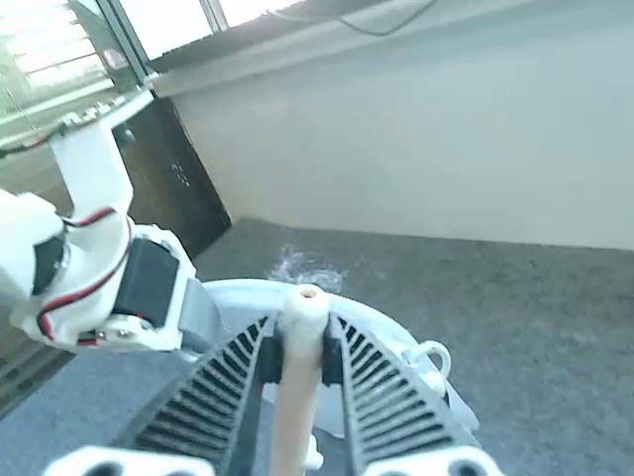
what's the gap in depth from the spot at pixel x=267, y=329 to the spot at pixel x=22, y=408 0.44 m
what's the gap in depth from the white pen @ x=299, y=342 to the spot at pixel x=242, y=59 0.35 m
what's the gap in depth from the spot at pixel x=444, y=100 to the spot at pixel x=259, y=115 0.13 m
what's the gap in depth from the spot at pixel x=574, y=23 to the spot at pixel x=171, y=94 0.25 m
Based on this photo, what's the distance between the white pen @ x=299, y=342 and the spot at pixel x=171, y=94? 0.54 m
